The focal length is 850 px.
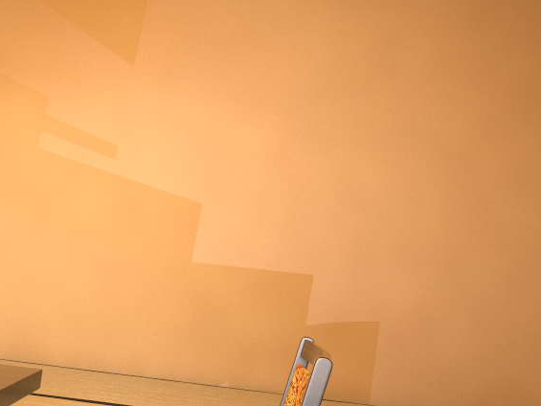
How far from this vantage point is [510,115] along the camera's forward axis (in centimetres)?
496

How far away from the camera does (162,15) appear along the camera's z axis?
4.96 meters

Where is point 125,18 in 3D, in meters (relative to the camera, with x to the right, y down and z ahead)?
(-0.84, -1.07, 4.95)

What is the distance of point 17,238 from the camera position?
4.84 m

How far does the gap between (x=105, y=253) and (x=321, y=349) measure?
10.5 feet

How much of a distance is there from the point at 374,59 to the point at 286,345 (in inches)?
68.1

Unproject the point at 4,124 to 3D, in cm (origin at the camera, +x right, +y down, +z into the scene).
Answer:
(-153, -45, 489)

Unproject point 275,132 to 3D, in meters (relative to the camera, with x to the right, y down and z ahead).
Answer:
(0.03, -0.41, 4.92)

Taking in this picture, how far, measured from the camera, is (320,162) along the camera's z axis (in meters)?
4.91

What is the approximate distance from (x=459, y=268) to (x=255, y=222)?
1.20 metres

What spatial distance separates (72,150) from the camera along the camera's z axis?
488cm

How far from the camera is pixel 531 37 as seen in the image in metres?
4.99

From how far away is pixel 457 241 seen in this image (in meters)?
4.90

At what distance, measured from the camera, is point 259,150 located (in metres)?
4.91

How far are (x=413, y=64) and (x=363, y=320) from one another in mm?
1513

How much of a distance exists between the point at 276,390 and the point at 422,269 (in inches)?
42.7

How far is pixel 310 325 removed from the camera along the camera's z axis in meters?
4.84

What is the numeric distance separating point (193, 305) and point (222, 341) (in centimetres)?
26
